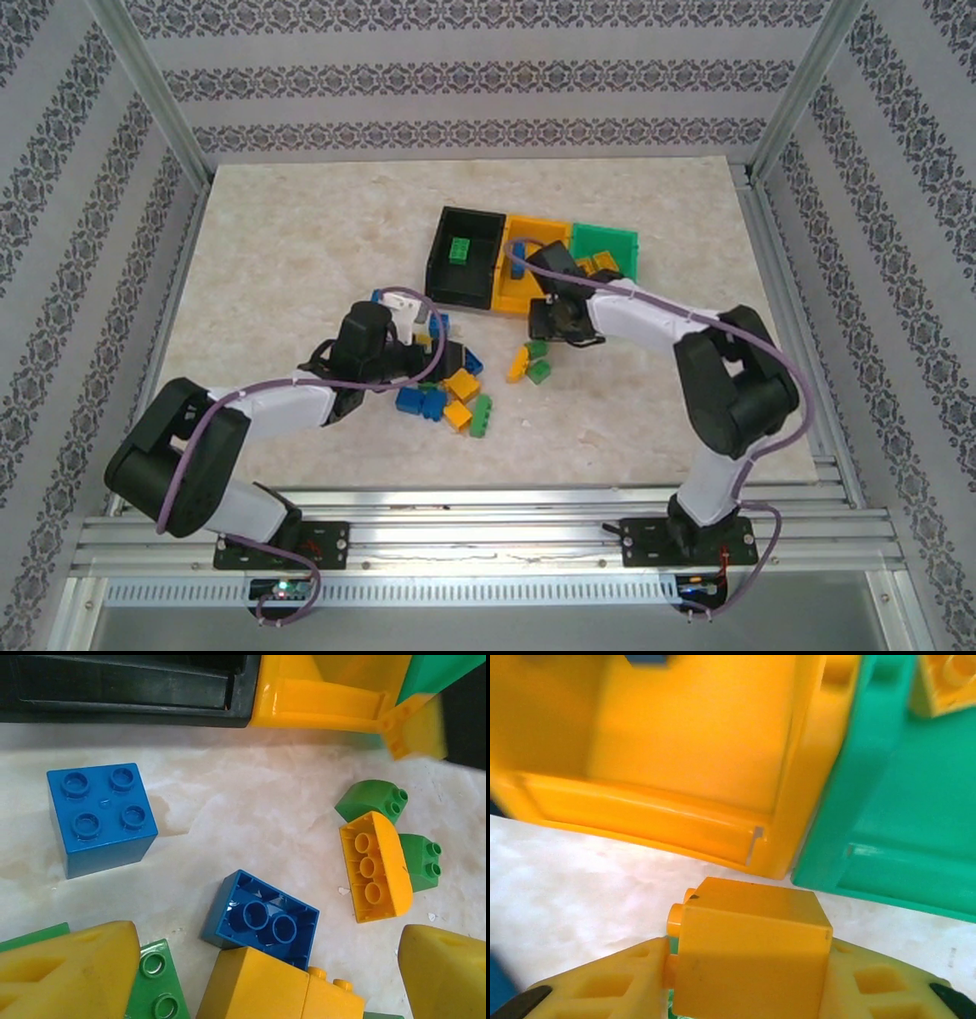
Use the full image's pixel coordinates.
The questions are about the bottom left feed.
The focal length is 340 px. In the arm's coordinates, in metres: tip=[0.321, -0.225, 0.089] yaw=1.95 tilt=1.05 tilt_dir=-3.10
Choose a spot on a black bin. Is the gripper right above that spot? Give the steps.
Black bin: pixel (128, 664)
Where the gripper would land: (185, 961)
Error right in the picture ≈ -0.056 m
Error up in the picture ≈ 0.111 m
Picture right, in the arm's axes = (cos(yaw), sin(yaw)) = (cos(1.95), sin(1.95)) = (-0.370, 0.929)
Picture up, in the arm's axes = (-sin(yaw), cos(yaw)) = (-0.929, -0.370)
Move = error right × picture right + error up × picture up = -0.056 × (-0.370, 0.929) + 0.111 × (-0.929, -0.370) = (-0.082, -0.093) m
New position = tip + move = (0.321, -0.225) + (-0.082, -0.093) = (0.239, -0.318) m
Length of the move = √((-0.082)² + (-0.093)²) = 0.124 m
Lined up (within 0.02 m)? 0.124 ≥ 0.02, so no
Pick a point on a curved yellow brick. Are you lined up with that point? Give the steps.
Curved yellow brick: pixel (374, 879)
Where the gripper would land: (185, 961)
Error right in the picture ≈ 0.107 m
Error up in the picture ≈ 0.051 m
Picture right, in the arm's axes = (cos(yaw), sin(yaw)) = (cos(1.95), sin(1.95)) = (-0.370, 0.929)
Picture up, in the arm's axes = (-sin(yaw), cos(yaw)) = (-0.929, -0.370)
Move = error right × picture right + error up × picture up = 0.107 × (-0.370, 0.929) + 0.051 × (-0.929, -0.370) = (-0.087, 0.081) m
New position = tip + move = (0.321, -0.225) + (-0.087, 0.081) = (0.234, -0.144) m
Length of the move = √((-0.087)² + 0.081²) = 0.119 m
Lined up (within 0.02 m)? 0.119 ≥ 0.02, so no
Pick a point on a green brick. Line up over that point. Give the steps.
Green brick: pixel (422, 862)
Where the gripper would land: (185, 961)
Error right in the picture ≈ 0.139 m
Error up in the picture ≈ 0.064 m
Picture right, in the arm's axes = (cos(yaw), sin(yaw)) = (cos(1.95), sin(1.95)) = (-0.370, 0.929)
Picture up, in the arm's axes = (-sin(yaw), cos(yaw)) = (-0.929, -0.370)
Move = error right × picture right + error up × picture up = 0.139 × (-0.370, 0.929) + 0.064 × (-0.929, -0.370) = (-0.111, 0.105) m
New position = tip + move = (0.321, -0.225) + (-0.111, 0.105) = (0.210, -0.120) m
Length of the move = √((-0.111)² + 0.105²) = 0.153 m
Lined up already (within 0.02 m)? 0.153 ≥ 0.02, so no
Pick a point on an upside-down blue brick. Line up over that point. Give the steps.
Upside-down blue brick: pixel (263, 917)
Where the gripper would land: (185, 961)
Error right in the picture ≈ 0.028 m
Error up in the picture ≈ 0.019 m
Picture right, in the arm's axes = (cos(yaw), sin(yaw)) = (cos(1.95), sin(1.95)) = (-0.370, 0.929)
Picture up, in the arm's axes = (-sin(yaw), cos(yaw)) = (-0.929, -0.370)
Move = error right × picture right + error up × picture up = 0.028 × (-0.370, 0.929) + 0.019 × (-0.929, -0.370) = (-0.028, 0.019) m
New position = tip + move = (0.321, -0.225) + (-0.028, 0.019) = (0.293, -0.206) m
Length of the move = √((-0.028)² + 0.019²) = 0.034 m
Lined up already (within 0.02 m)? 0.034 ≥ 0.02, so no
